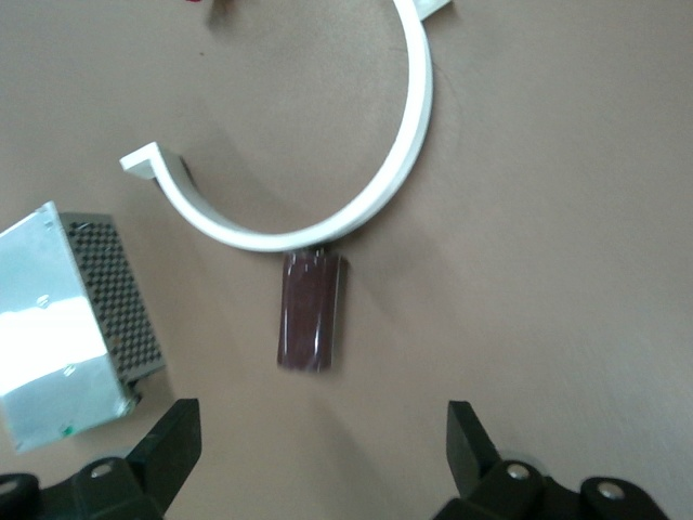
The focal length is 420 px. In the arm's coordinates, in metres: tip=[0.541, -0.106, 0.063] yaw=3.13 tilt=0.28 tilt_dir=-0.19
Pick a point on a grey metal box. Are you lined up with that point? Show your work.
Grey metal box: pixel (67, 325)
Going straight down, the gripper lands at: (365, 372)
Offset right in the image ≈ -0.169 m
Offset up in the image ≈ 0.026 m
Image right, in the arm's axes = (cos(yaw), sin(yaw)) = (cos(3.13), sin(3.13)) = (-1.000, 0.012)
Image up, in the arm's axes = (-sin(yaw), cos(yaw)) = (-0.012, -1.000)
Move = offset right × image right + offset up × image up = -0.169 × (-1.000, 0.012) + 0.026 × (-0.012, -1.000) = (0.169, -0.028) m
New position = tip + move = (0.541, -0.106) + (0.169, -0.028) = (0.710, -0.134) m
Length of the move = √(0.169² + (-0.028)²) = 0.171 m
Lined up (within 0.02 m)? 0.171 ≥ 0.02, so no
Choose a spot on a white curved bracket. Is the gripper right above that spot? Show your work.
White curved bracket: pixel (370, 204)
Going straight down, the gripper lands at: (365, 372)
Offset right in the image ≈ 0.009 m
Offset up in the image ≈ 0.090 m
Image right, in the arm's axes = (cos(yaw), sin(yaw)) = (cos(3.13), sin(3.13)) = (-1.000, 0.012)
Image up, in the arm's axes = (-sin(yaw), cos(yaw)) = (-0.012, -1.000)
Move = offset right × image right + offset up × image up = 0.009 × (-1.000, 0.012) + 0.090 × (-0.012, -1.000) = (-0.010, -0.090) m
New position = tip + move = (0.541, -0.106) + (-0.010, -0.090) = (0.531, -0.196) m
Length of the move = √((-0.010)² + (-0.090)²) = 0.091 m
Lined up (within 0.02 m)? 0.091 ≥ 0.02, so no
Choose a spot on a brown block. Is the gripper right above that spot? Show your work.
Brown block: pixel (311, 311)
Going straight down, the gripper lands at: (365, 372)
Offset right in the image ≈ -0.024 m
Offset up in the image ≈ 0.037 m
Image right, in the arm's axes = (cos(yaw), sin(yaw)) = (cos(3.13), sin(3.13)) = (-1.000, 0.012)
Image up, in the arm's axes = (-sin(yaw), cos(yaw)) = (-0.012, -1.000)
Move = offset right × image right + offset up × image up = -0.024 × (-1.000, 0.012) + 0.037 × (-0.012, -1.000) = (0.024, -0.037) m
New position = tip + move = (0.541, -0.106) + (0.024, -0.037) = (0.565, -0.143) m
Length of the move = √(0.024² + (-0.037)²) = 0.044 m
Lined up (within 0.02 m)? 0.044 ≥ 0.02, so no
